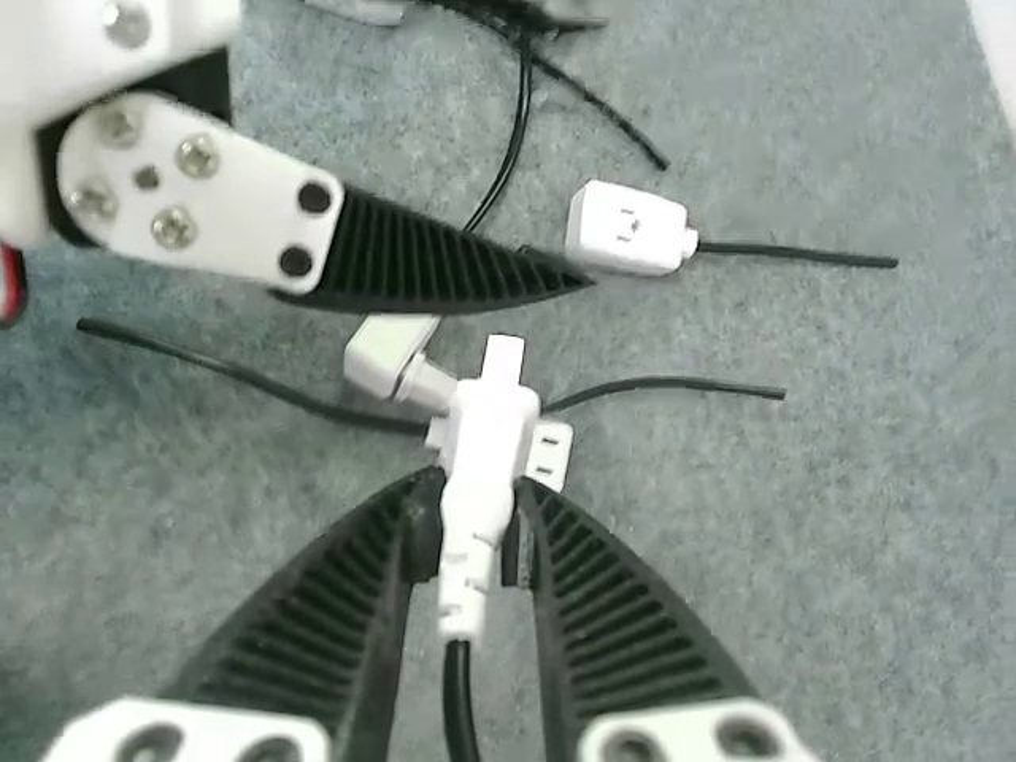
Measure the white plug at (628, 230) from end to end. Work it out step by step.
Real span ≈ 5.9 cm
Opposite edges: (570, 218), (697, 245)
Span in the image = √((697 - 570)² + (245 - 218)²) = 130 px
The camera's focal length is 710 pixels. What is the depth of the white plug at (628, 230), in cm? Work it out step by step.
Depth = focal length × real span / span in the image = 710 × 5.9 / 130 = 32.2 cm
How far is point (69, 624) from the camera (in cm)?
24.7
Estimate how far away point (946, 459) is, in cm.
37.3
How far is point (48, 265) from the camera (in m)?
0.253
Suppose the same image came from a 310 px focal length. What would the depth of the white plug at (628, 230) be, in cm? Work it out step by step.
Depth = focal length × real span / span in the image = 310 × 5.9 / 130 = 14.1 cm
